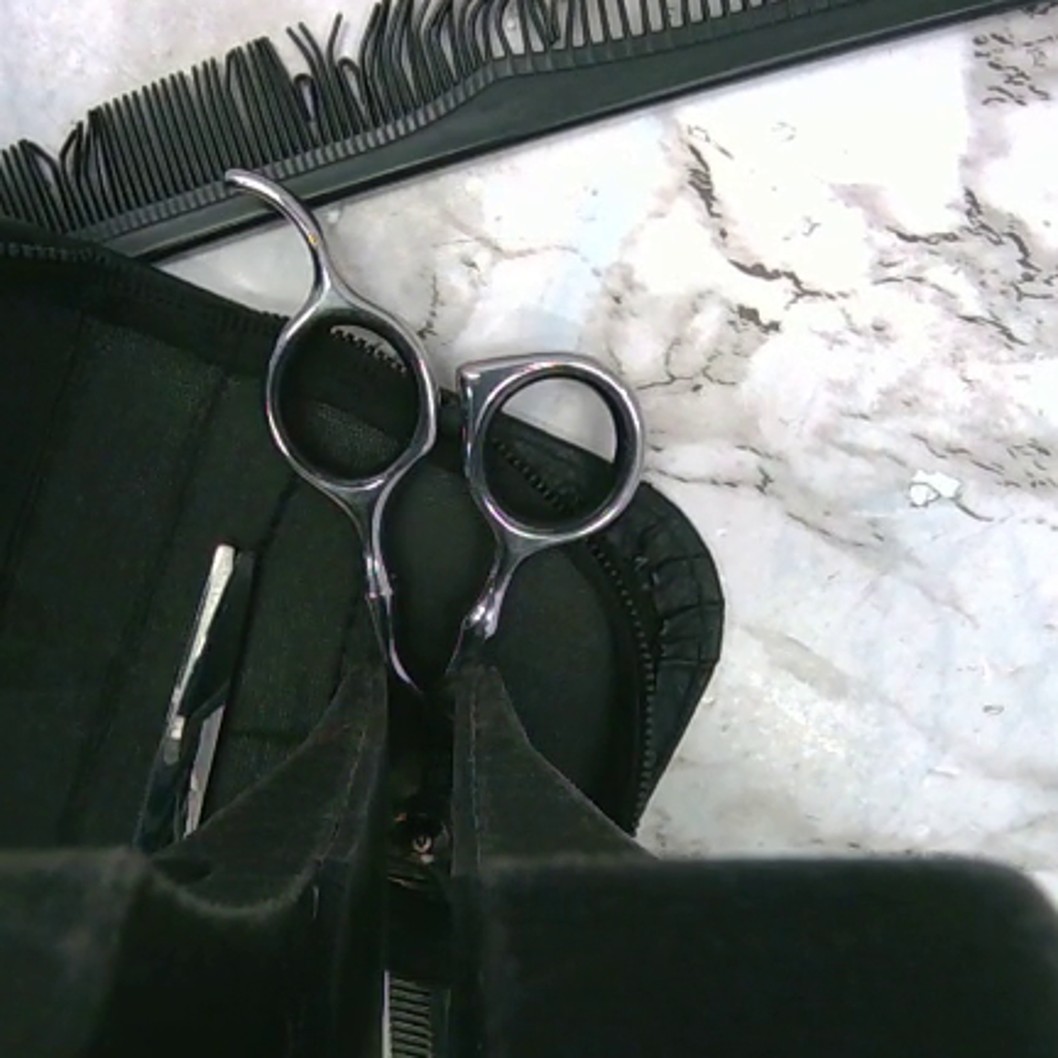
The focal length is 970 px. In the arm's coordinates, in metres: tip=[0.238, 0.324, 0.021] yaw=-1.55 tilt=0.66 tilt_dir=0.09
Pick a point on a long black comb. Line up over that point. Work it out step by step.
Long black comb: at (537, 64)
Spot straight below the gripper: (436, 673)
Gap right in the picture ≈ 0.016 m
Gap up in the picture ≈ 0.090 m
Picture right, in the arm's axes = (cos(yaw), sin(yaw)) = (cos(-1.55), sin(-1.55)) = (0.021, -1.000)
Picture up, in the arm's axes = (-sin(yaw), cos(yaw)) = (1.000, 0.021)
Move = gap right × picture right + gap up × picture up = 0.016 × (0.021, -1.000) + 0.090 × (1.000, 0.021) = (0.090, -0.014) m
Goal = tip + move = (0.238, 0.324) + (0.090, -0.014) = (0.328, 0.310) m
Distance to move = √(0.090² + (-0.014)²) = 0.091 m
Lined up to begin with (within 0.02 m)? 0.091 ≥ 0.02, so no
